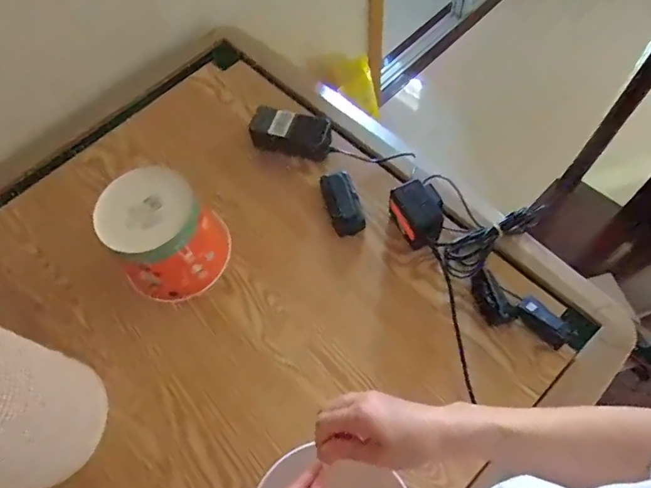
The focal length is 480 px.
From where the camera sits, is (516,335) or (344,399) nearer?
(344,399)

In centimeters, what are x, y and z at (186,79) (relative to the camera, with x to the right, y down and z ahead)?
(-26.9, -31.9, 92.6)

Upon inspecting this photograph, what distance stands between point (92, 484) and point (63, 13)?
74.2 centimetres

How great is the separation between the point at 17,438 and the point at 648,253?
1.404 m

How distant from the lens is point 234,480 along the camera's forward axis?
59.7cm

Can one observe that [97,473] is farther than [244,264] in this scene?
No

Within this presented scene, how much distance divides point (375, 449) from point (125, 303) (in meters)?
0.463

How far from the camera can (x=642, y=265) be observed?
1.302 m

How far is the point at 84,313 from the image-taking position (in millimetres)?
708

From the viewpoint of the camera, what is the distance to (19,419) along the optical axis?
0.518m

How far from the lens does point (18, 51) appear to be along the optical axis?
31.79 inches

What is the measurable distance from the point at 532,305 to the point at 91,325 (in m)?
0.622

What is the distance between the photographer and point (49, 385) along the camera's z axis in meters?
0.554

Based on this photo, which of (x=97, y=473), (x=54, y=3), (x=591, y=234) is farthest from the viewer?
(x=591, y=234)

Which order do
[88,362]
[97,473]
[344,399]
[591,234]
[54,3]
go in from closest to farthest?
[344,399] < [97,473] < [88,362] < [54,3] < [591,234]

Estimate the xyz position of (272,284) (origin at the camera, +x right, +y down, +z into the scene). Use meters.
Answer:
(-0.080, 0.061, 0.718)

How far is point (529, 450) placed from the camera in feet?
1.327

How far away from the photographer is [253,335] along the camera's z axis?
673 millimetres

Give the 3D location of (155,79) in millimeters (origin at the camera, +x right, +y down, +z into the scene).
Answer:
(-317, -306, 894)

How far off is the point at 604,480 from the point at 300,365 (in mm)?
371

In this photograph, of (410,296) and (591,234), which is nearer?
(410,296)

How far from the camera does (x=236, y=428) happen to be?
62.4 centimetres

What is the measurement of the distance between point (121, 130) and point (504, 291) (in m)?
0.710
